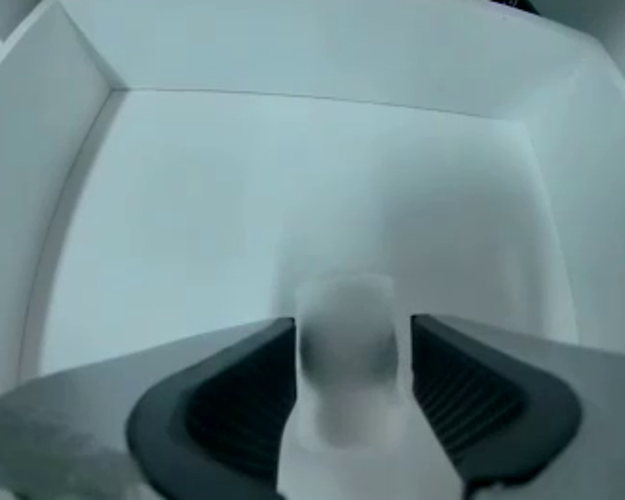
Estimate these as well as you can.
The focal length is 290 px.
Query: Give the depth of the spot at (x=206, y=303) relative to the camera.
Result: The spot at (x=206, y=303) sits about 142 mm away.
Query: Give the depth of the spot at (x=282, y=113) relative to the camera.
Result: The spot at (x=282, y=113) sits about 154 mm away.
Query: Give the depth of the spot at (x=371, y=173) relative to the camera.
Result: The spot at (x=371, y=173) sits about 149 mm away.
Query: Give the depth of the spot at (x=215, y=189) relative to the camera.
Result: The spot at (x=215, y=189) sits about 149 mm away.
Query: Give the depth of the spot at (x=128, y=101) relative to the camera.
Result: The spot at (x=128, y=101) sits about 157 mm away.
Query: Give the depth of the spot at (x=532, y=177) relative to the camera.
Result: The spot at (x=532, y=177) sits about 146 mm away.
